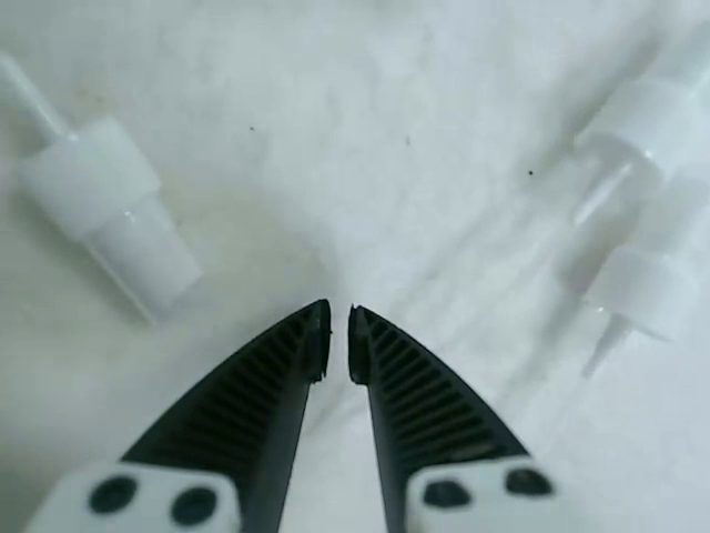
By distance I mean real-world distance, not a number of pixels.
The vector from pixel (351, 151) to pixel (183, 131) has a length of 4.2cm.
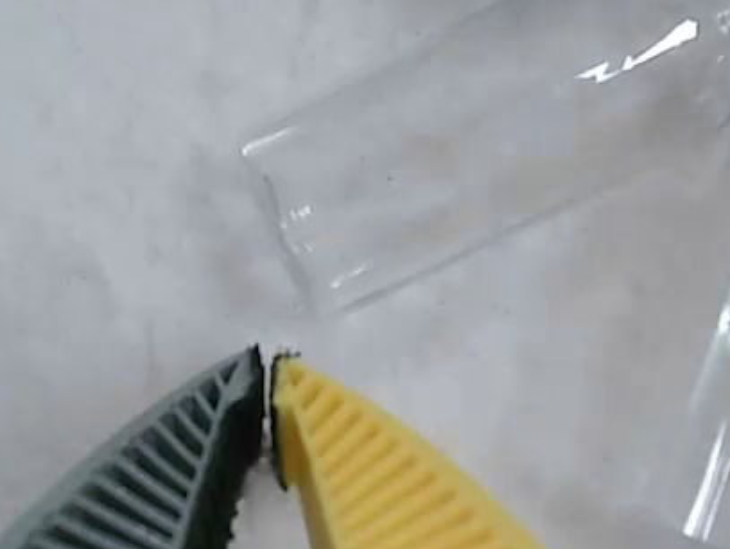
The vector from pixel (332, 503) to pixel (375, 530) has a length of 0.8cm.
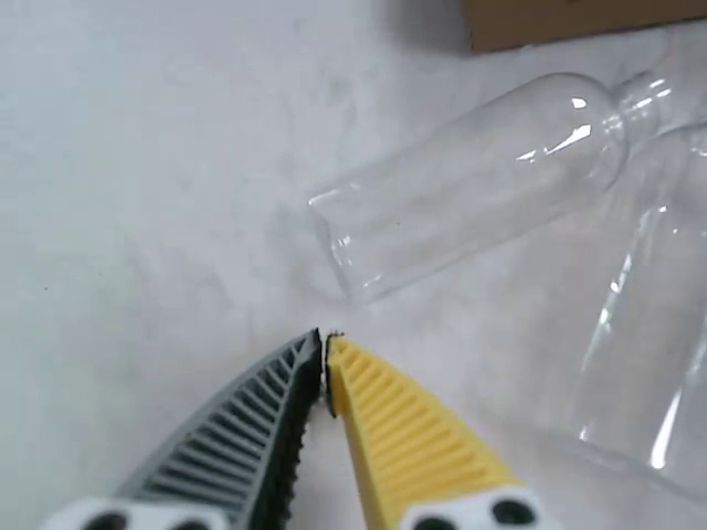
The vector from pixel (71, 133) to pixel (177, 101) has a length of 5.8cm.
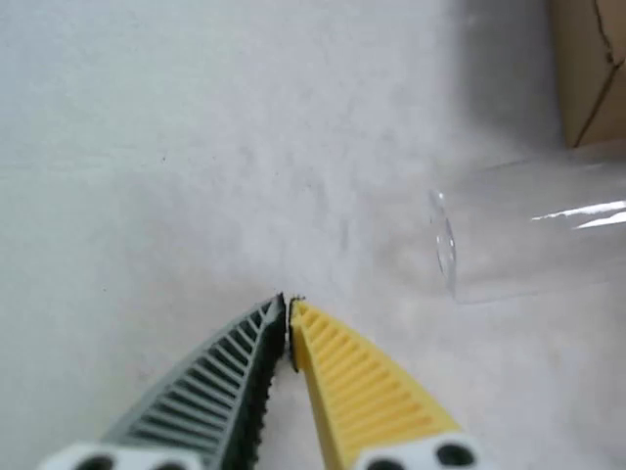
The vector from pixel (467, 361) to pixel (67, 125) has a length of 22.8cm.
